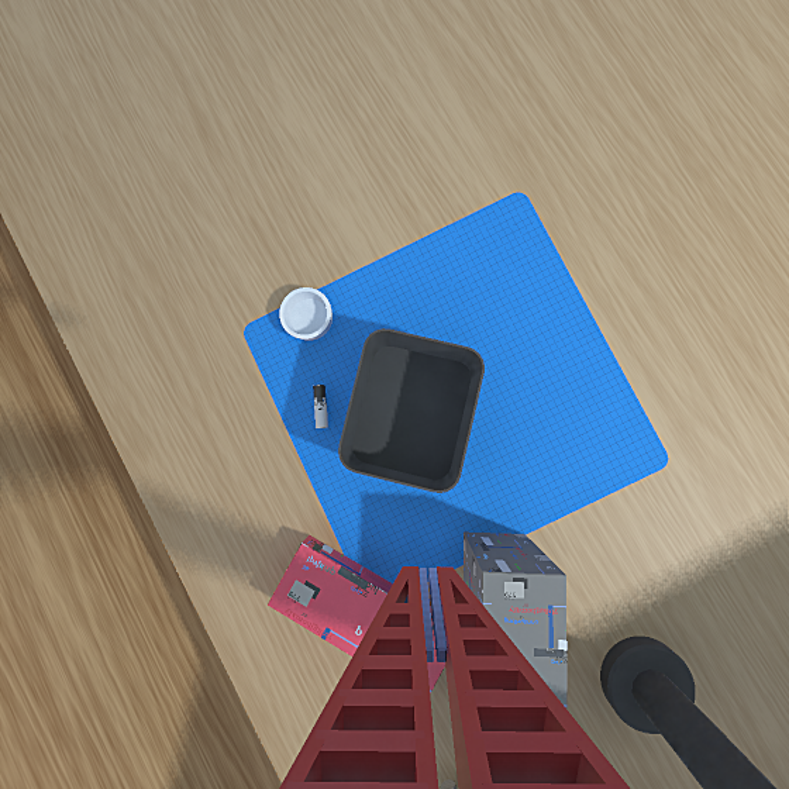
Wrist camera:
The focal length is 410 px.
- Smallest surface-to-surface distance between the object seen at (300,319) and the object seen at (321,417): 5.3 centimetres
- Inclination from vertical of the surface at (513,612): 90 degrees
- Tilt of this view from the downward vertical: 5 degrees
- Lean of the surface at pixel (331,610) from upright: 90 degrees
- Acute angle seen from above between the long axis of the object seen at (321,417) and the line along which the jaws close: 85 degrees
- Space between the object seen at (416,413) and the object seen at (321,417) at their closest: 3.0 centimetres
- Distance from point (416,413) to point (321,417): 10.9 centimetres
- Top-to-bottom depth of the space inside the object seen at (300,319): 2.0 centimetres
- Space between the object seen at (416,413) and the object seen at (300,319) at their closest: 5.9 centimetres
